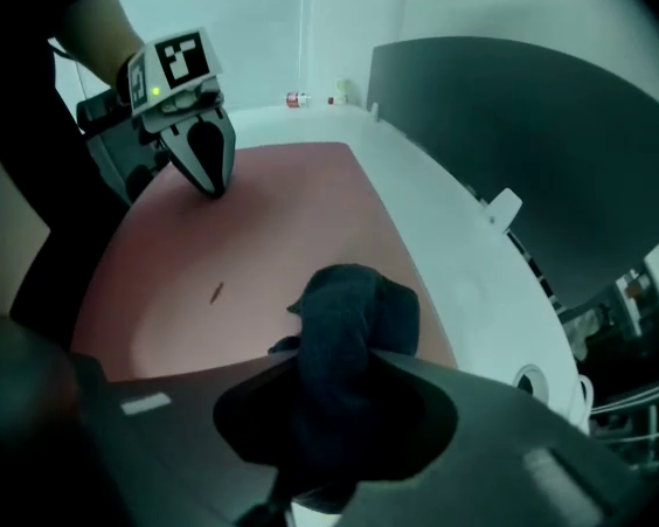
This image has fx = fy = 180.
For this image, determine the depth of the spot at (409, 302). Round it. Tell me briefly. Roughly 0.11 metres.
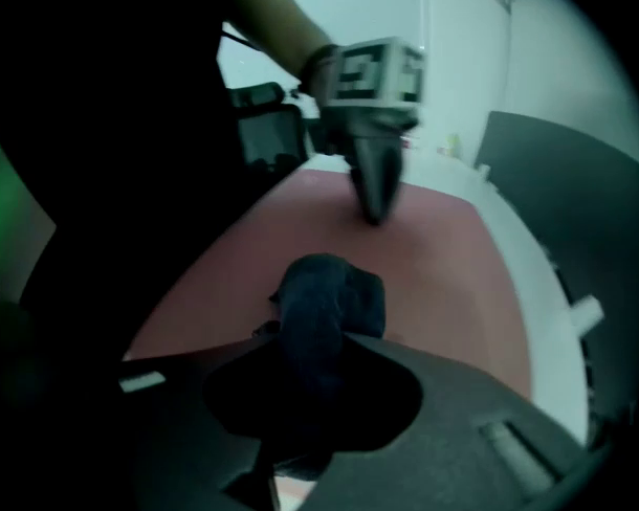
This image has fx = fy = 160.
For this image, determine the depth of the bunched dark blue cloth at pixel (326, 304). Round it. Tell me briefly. Roughly 0.10 metres.
